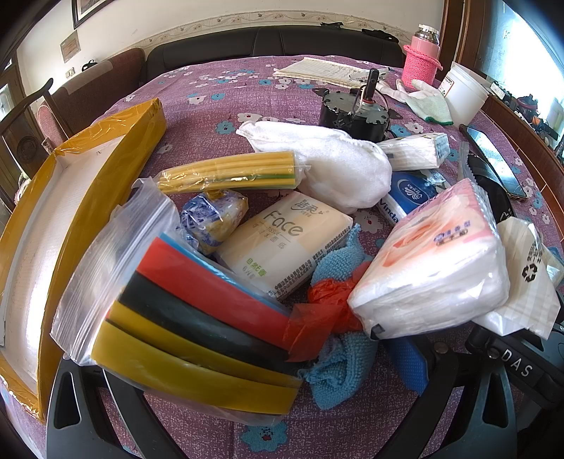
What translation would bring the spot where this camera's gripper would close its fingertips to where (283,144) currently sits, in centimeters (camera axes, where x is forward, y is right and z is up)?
(0.6, 0.2, 9.7)

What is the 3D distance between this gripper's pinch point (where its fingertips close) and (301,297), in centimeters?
3.2

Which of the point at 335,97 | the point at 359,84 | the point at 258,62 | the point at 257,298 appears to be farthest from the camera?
the point at 258,62

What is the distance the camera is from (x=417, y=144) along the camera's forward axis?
0.120 metres

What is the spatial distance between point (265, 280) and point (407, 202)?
0.101 meters

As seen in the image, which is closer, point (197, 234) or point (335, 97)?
point (197, 234)

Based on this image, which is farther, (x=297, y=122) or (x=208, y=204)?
(x=297, y=122)

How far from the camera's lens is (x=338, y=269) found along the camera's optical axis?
0.090 meters

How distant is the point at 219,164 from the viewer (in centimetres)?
10.4

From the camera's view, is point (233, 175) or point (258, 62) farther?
point (258, 62)

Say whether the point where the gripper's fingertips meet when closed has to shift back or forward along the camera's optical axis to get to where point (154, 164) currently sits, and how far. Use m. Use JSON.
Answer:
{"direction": "forward", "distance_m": 0.053}

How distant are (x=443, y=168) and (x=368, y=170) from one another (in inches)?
5.99

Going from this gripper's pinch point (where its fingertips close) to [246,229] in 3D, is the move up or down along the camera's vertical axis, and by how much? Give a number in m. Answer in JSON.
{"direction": "up", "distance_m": 0.039}

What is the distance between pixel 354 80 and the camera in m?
0.319

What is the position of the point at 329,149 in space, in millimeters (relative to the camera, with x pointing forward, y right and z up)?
(116, 28, 50)

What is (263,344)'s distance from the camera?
0.214 ft

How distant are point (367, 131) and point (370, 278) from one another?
4.72 inches

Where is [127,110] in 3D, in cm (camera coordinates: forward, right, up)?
(18.6, -19.2, 15.9)

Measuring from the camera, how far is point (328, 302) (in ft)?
0.261

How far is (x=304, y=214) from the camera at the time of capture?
0.367 ft

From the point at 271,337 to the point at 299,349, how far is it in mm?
12

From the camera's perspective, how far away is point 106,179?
4.88 inches

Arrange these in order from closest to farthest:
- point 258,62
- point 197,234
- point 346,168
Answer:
point 197,234, point 346,168, point 258,62

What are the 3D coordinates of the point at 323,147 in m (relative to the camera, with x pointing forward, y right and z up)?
(0.117, 0.025, 0.052)

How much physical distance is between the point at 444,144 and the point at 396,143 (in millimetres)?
53

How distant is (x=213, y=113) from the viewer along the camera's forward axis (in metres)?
0.227

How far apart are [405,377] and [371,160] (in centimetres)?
10.9
